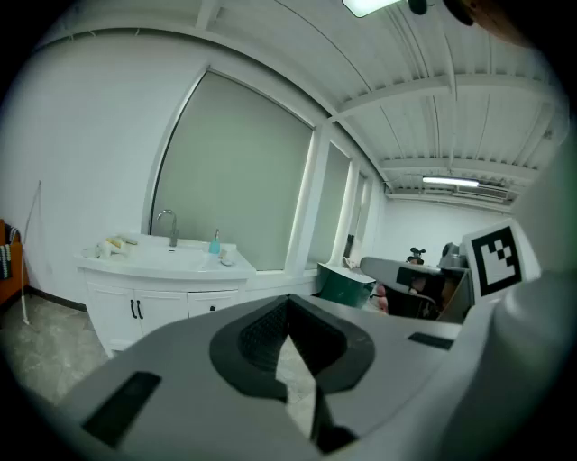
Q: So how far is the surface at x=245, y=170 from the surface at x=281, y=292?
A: 4.8 ft
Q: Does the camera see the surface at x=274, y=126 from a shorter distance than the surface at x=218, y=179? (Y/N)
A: N
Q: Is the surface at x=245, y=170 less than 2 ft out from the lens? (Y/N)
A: N
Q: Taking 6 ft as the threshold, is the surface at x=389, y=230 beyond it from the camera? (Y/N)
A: Y
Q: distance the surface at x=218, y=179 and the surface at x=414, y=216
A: 14.5 ft
